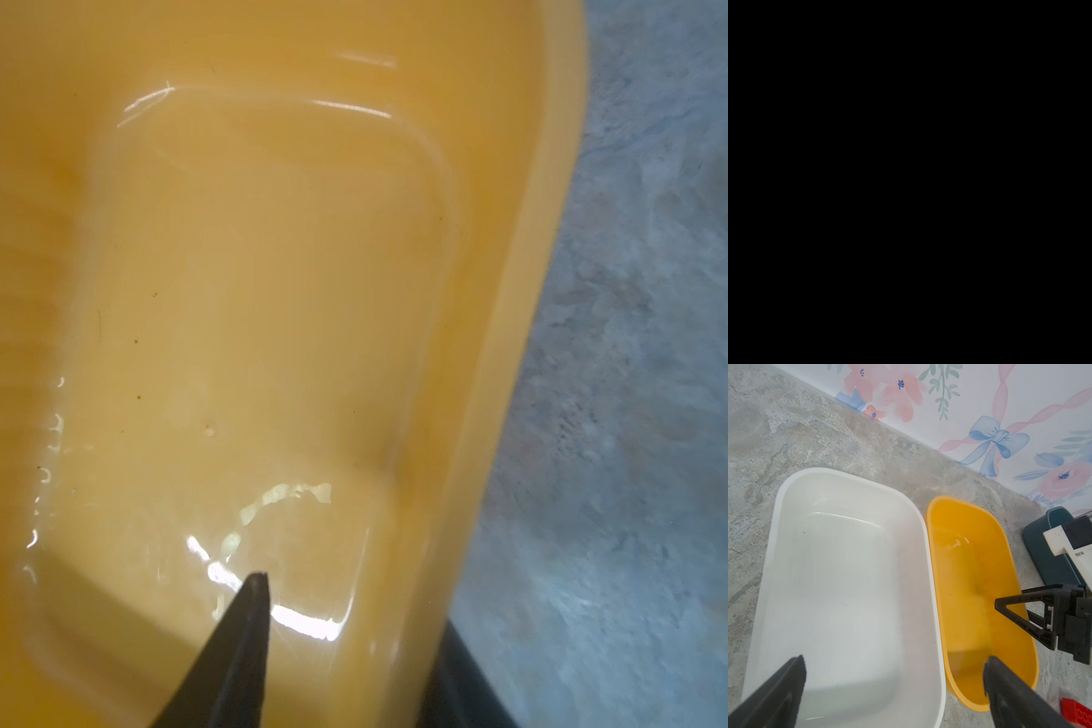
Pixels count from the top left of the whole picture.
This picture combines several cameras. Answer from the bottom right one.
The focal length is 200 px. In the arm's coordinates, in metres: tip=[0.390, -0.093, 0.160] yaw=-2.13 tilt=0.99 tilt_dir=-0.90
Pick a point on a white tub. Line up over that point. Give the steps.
White tub: pixel (847, 585)
Spot straight below the gripper: (827, 661)
Gap right in the image ≈ 0.013 m
Gap up in the image ≈ 0.078 m
Image right, in the arm's axes = (cos(yaw), sin(yaw)) = (cos(-2.13), sin(-2.13)) = (-0.531, -0.848)
Image up, in the arm's axes = (-sin(yaw), cos(yaw)) = (0.848, -0.531)
Move = gap right · image right + gap up · image up = 0.013 · (-0.531, -0.848) + 0.078 · (0.848, -0.531) = (0.059, -0.052) m
Target = tip + move = (0.390, -0.093) + (0.059, -0.052) = (0.449, -0.145) m
Distance to move = √(0.059² + (-0.052)²) = 0.079 m
Lined up before moving (within 0.02 m)? 0.079 ≥ 0.02, so no
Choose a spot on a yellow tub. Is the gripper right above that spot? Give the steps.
Yellow tub: pixel (970, 569)
Spot straight below the gripper: (827, 661)
Gap right in the image ≈ 0.228 m
Gap up in the image ≈ 0.132 m
Image right, in the arm's axes = (cos(yaw), sin(yaw)) = (cos(-2.13), sin(-2.13)) = (-0.531, -0.848)
Image up, in the arm's axes = (-sin(yaw), cos(yaw)) = (0.848, -0.531)
Move = gap right · image right + gap up · image up = 0.228 · (-0.531, -0.848) + 0.132 · (0.848, -0.531) = (-0.009, -0.263) m
Target = tip + move = (0.390, -0.093) + (-0.009, -0.263) = (0.381, -0.356) m
Distance to move = √((-0.009)² + (-0.263)²) = 0.263 m
Lined up (within 0.02 m)? 0.263 ≥ 0.02, so no
